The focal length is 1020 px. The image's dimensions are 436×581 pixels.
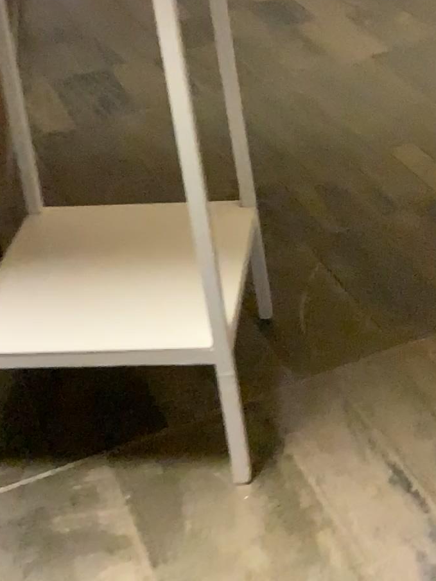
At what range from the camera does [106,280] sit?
184 centimetres

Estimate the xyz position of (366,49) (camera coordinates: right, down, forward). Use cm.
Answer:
(49, -78, 326)

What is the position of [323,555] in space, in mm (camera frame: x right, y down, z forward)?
(168, 412, 1666)

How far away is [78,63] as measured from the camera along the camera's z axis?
3365 millimetres

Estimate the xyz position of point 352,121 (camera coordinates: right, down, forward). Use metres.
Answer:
(0.38, -0.47, 2.85)

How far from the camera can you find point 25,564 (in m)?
1.72

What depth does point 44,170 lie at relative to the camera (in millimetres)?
2803

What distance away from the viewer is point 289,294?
87.5 inches

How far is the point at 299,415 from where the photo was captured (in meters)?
1.93

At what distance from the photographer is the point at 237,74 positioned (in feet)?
10.5

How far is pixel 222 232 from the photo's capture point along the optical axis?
6.36 ft

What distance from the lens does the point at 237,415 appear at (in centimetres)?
178

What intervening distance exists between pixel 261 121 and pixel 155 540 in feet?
4.90
